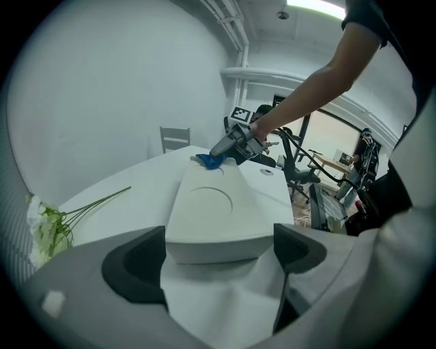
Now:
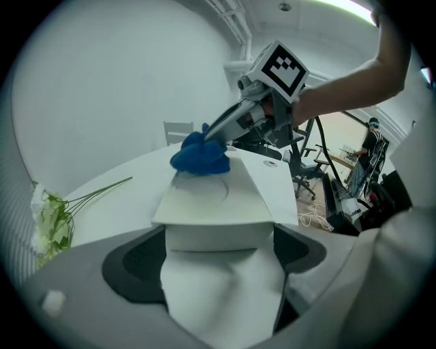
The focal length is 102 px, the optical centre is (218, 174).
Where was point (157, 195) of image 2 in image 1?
[157, 206]
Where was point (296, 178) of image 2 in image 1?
[290, 183]
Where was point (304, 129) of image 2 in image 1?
[297, 135]
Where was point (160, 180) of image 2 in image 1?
[159, 191]
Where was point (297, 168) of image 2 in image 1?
[291, 172]
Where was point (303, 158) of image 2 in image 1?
[297, 163]
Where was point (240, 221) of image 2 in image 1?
[245, 236]
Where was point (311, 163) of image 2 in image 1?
[305, 168]
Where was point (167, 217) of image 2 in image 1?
[176, 235]
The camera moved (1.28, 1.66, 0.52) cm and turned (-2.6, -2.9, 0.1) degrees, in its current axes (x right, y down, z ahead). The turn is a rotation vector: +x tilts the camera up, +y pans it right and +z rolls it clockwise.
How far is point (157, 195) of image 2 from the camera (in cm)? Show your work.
Same point in image 1: (157, 206)
Lens distortion: too large to triangulate
Depth ~ 22.7 cm
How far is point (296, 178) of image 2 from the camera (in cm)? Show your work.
Same point in image 1: (290, 183)
Lens distortion: too large to triangulate
Depth ~ 154.4 cm
